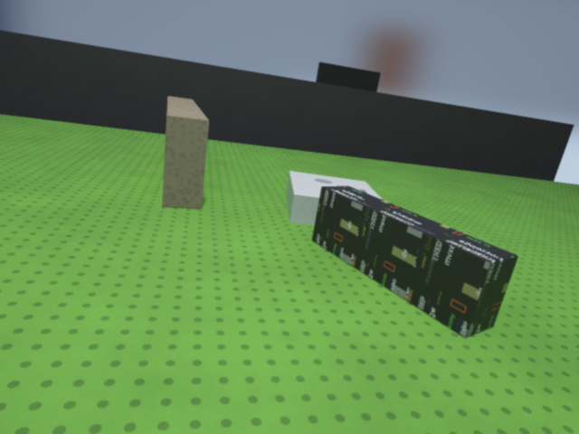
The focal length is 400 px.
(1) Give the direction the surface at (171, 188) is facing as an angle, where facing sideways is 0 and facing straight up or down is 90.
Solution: 0 degrees
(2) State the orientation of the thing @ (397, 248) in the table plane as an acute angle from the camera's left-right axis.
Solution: 56 degrees
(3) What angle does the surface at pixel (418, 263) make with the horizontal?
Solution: 90 degrees
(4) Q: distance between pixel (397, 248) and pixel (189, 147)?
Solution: 19.2 cm
